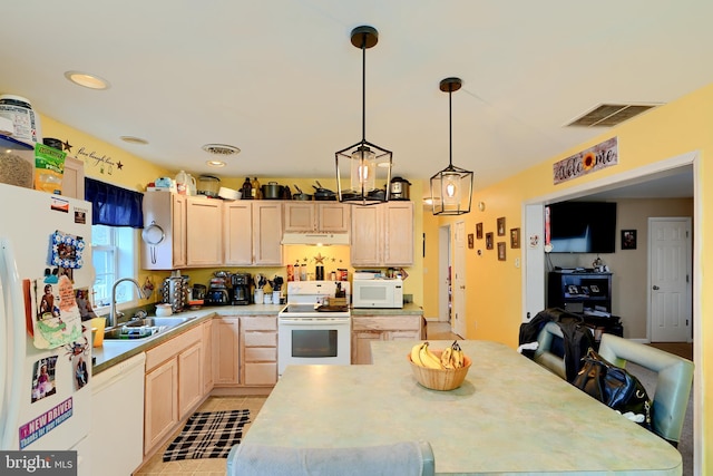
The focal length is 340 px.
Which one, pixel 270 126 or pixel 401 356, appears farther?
pixel 270 126

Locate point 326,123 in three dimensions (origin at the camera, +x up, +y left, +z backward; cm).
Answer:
(81, 21, -239)

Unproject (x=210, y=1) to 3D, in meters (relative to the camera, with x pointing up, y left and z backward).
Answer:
(0.86, 0.53, -1.23)

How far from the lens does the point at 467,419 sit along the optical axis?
120cm

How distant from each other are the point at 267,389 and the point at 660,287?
620cm

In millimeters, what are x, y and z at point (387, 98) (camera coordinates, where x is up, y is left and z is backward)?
(823, -181, -1995)

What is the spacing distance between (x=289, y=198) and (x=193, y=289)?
1473 millimetres

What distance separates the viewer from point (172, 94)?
1.95 m

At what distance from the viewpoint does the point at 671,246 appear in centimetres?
552

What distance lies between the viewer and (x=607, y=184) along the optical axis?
2619 millimetres

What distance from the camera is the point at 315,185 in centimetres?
416

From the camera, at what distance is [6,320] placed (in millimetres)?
1134

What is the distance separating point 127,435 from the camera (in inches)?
81.5

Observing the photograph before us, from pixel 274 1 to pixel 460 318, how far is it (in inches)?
220

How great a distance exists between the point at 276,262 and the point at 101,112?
83.8 inches

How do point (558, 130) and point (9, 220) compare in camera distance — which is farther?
point (558, 130)

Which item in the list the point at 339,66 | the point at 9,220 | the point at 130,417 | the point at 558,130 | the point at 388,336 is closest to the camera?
the point at 9,220

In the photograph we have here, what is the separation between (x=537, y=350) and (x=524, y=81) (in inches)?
60.9

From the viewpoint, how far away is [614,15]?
130cm

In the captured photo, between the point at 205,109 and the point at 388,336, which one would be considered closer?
the point at 205,109

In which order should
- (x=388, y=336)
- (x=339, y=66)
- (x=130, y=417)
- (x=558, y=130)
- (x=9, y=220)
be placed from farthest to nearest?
(x=388, y=336) > (x=558, y=130) > (x=130, y=417) > (x=339, y=66) > (x=9, y=220)

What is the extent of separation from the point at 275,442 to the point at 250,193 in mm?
3216

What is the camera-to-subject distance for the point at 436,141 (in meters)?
2.76
